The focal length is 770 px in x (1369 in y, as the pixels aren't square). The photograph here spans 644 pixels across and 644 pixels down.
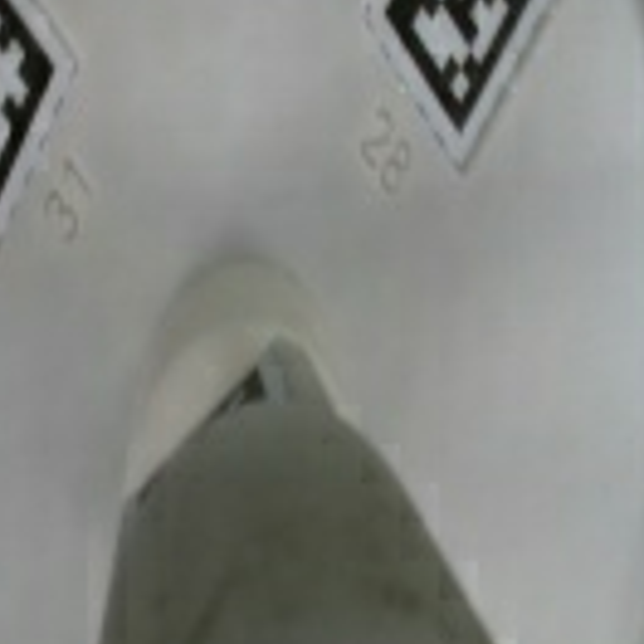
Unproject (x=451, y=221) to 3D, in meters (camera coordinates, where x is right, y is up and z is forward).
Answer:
(0.026, 0.011, 0.158)

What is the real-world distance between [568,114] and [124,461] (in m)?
0.096

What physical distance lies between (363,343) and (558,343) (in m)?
0.040

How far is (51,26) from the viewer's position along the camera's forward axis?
0.142 metres

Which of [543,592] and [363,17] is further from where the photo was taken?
[543,592]

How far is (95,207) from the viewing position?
14.8cm

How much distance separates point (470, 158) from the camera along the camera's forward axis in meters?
0.156

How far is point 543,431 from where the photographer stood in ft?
0.548

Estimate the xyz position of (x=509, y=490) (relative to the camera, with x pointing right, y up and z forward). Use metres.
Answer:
(0.040, -0.020, 0.168)

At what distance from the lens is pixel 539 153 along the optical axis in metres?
0.157

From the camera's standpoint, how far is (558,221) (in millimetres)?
160

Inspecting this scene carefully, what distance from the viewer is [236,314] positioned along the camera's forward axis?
0.485 ft

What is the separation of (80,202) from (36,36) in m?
0.019

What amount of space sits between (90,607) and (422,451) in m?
0.073

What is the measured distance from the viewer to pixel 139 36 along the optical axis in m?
0.144

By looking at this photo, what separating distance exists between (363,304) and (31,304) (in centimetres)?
6.6

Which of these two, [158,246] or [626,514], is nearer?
[158,246]

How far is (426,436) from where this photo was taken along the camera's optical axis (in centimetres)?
16.4

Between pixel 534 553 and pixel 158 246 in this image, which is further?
pixel 534 553

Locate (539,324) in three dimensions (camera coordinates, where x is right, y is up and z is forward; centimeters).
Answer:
(4.4, 0.0, 16.3)

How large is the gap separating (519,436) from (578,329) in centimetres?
1.7
